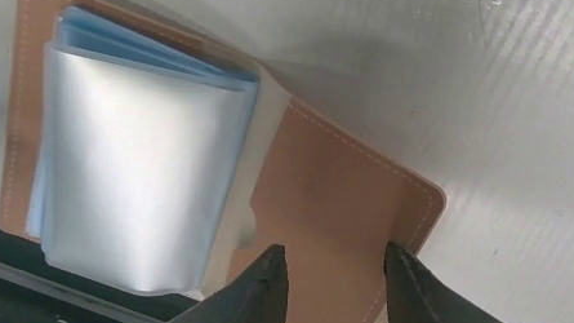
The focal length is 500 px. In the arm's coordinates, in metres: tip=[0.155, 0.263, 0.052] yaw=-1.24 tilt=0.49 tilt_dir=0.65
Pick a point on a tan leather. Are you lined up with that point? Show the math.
Tan leather: pixel (332, 200)
Spot straight below the gripper: (353, 211)
Offset right in the picture: about -0.008 m
Offset up in the picture: about 0.002 m
Picture right, in the arm's axes = (cos(yaw), sin(yaw)) = (cos(-1.24), sin(-1.24)) = (0.325, -0.946)
Picture up, in the arm's axes = (-sin(yaw), cos(yaw)) = (0.946, 0.325)
Move = offset right * picture right + offset up * picture up = -0.008 * (0.325, -0.946) + 0.002 * (0.946, 0.325) = (-0.001, 0.008) m
Target = tip + move = (0.155, 0.263) + (-0.001, 0.008) = (0.154, 0.271) m
Length of the move = sqrt((-0.001)^2 + 0.008^2) = 0.008 m
Lined up (within 0.02 m)? 0.008 < 0.02, so yes
